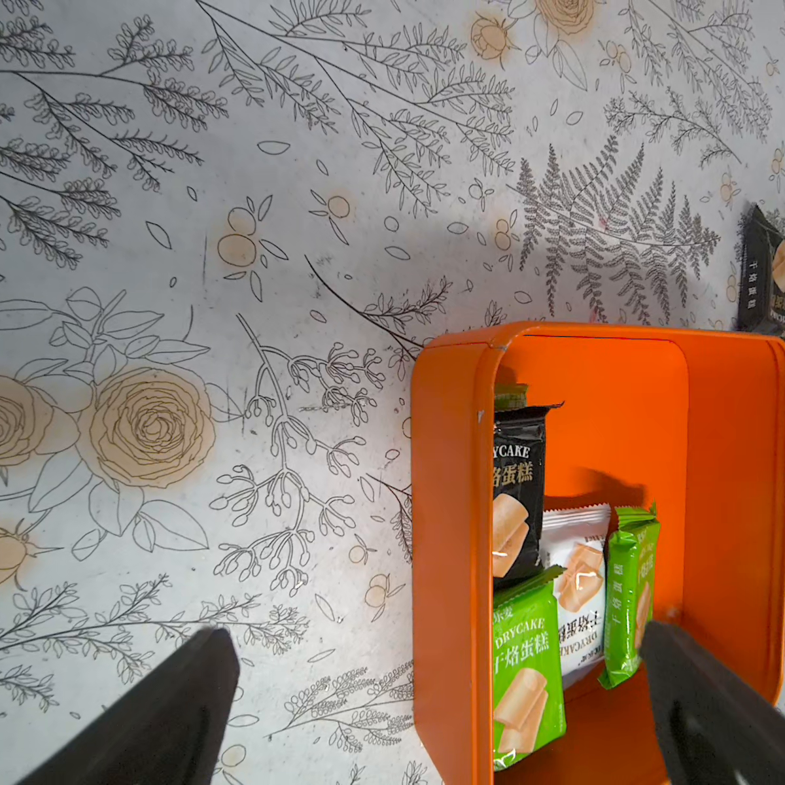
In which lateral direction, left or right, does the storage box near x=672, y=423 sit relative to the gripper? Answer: Hmm, right.
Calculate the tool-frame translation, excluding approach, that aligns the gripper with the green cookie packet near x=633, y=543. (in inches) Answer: The gripper should go 4.0in to the right and 2.9in down.
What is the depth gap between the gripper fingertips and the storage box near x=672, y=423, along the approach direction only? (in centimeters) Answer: I'd say 16.9cm.
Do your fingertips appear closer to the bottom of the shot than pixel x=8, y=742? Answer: No.
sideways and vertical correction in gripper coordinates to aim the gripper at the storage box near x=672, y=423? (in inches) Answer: The sideways and vertical offset from the gripper's axis to the storage box near x=672, y=423 is 5.8in to the right and 1.9in down.
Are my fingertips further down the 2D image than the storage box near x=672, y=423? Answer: Yes.
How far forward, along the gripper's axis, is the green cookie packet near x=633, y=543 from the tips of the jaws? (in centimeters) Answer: Something like 10.3cm.
